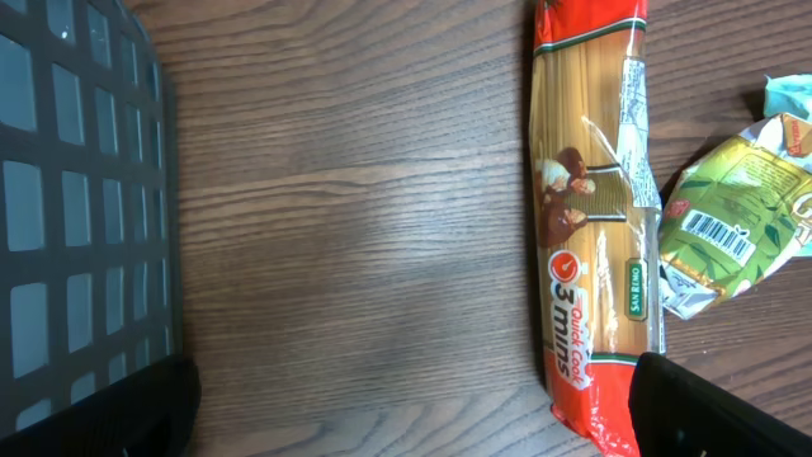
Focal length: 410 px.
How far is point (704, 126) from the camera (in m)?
0.28
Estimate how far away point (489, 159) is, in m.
0.27
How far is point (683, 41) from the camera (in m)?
0.28
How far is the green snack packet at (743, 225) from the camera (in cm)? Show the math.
Physical size ~ 7.8 cm
Endpoints: (701, 158), (773, 271)
Size in pixels = sqrt((773 - 701)**2 + (271 - 158)**2) = 134 px
Distance = focal length * physical size / size in pixels = 410 * 7.8 / 134 = 23.9 cm
